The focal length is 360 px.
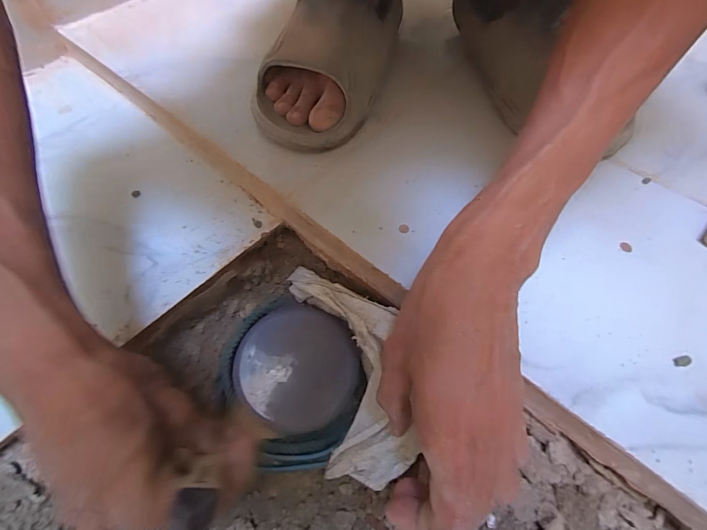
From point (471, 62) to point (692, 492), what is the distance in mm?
448

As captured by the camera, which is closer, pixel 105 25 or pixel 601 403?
pixel 601 403

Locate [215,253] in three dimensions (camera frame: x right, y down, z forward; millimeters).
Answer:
(-131, -11, 340)

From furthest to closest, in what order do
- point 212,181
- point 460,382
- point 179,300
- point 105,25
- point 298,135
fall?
1. point 105,25
2. point 212,181
3. point 298,135
4. point 179,300
5. point 460,382

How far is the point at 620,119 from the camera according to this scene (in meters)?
0.21

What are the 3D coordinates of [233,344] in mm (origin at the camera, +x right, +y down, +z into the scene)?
(-116, 77, 348)

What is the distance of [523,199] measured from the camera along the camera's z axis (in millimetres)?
203

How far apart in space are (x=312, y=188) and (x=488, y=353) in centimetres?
22.2

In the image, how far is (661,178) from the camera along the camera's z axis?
1.144ft

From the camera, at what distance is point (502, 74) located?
1.250 feet

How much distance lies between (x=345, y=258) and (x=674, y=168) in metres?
0.34

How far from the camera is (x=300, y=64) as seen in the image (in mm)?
361

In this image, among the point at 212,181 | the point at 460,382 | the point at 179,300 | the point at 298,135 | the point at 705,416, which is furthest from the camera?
the point at 212,181

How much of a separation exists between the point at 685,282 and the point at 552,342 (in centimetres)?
13.2

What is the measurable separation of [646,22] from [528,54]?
0.17m

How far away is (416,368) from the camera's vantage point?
0.643 ft

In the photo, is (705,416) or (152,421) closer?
(152,421)

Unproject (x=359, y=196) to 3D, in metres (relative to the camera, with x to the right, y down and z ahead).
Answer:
(0.005, -0.065, 0.341)

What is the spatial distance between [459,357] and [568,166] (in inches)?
5.00

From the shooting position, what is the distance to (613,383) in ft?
0.81

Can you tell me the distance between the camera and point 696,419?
0.763ft

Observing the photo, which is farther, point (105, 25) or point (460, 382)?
point (105, 25)

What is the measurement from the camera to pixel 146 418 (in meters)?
0.20
